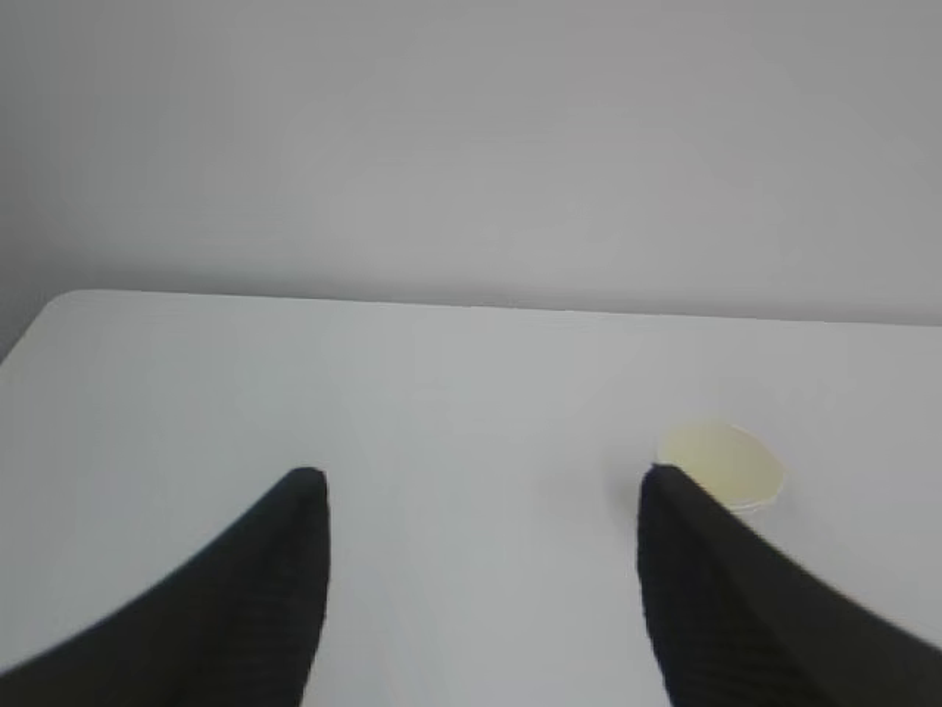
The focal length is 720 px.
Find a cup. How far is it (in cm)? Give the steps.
Pixel: (720, 466)
Edges: (673, 427), (776, 496)
Apparent size = √((776 - 673)² + (496 - 427)²) = 124 px
Real size ≈ 7.4 cm
Depth = focal length · real size / apparent size = 720 · 7.4 / 124 = 43.0 cm
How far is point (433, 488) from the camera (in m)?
0.527
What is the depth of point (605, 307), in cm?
73.9
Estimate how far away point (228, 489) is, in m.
0.515
